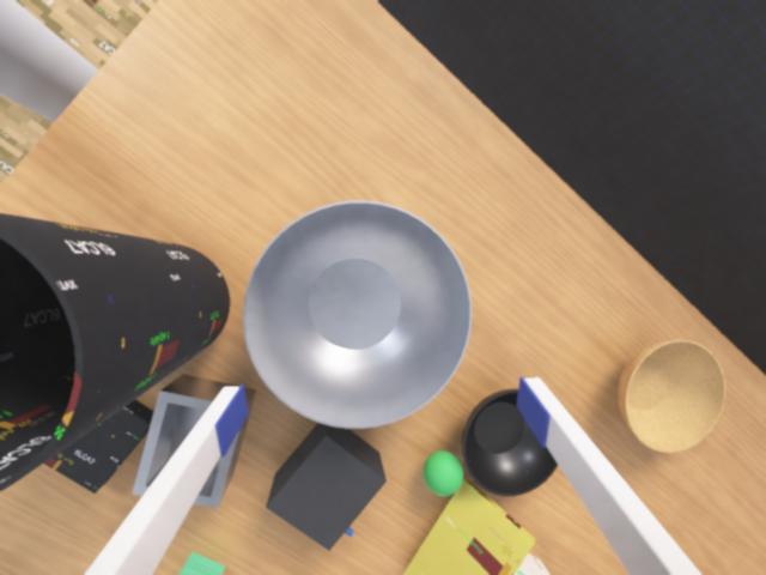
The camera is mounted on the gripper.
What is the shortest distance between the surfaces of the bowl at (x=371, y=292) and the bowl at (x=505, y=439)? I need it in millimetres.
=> 68
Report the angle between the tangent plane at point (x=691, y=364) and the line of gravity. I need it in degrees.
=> 41
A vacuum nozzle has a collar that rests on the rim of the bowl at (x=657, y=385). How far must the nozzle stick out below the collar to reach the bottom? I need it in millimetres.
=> 36
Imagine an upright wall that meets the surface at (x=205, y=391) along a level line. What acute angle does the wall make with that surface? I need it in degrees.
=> 0
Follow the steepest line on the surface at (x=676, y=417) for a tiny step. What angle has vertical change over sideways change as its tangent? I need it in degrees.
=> 45
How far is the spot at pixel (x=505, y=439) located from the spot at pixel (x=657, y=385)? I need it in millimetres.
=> 190
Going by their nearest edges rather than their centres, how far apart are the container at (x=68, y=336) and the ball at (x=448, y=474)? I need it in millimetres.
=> 236
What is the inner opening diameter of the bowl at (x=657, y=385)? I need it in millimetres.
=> 115
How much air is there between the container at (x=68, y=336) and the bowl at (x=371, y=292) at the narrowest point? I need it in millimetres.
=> 30
